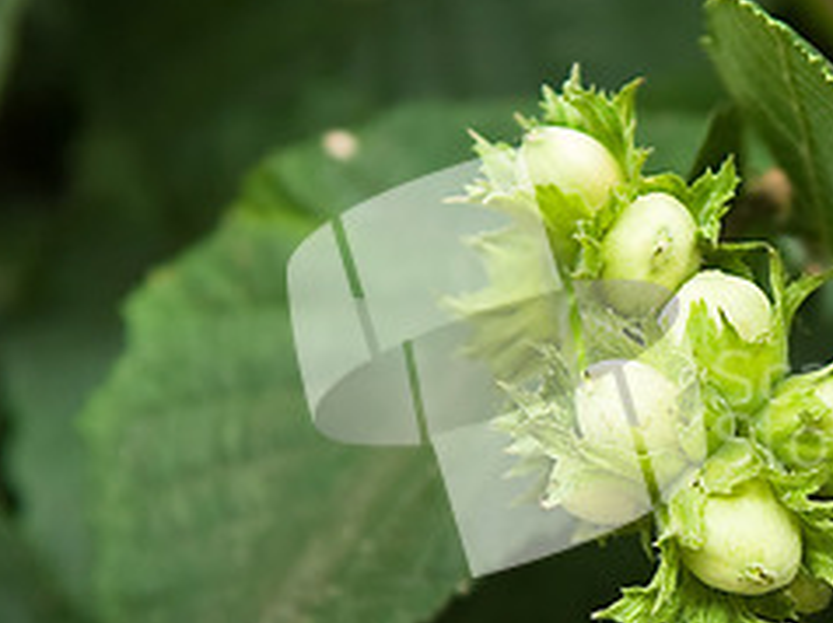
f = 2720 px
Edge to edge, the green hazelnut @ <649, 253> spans 16 millimetres.
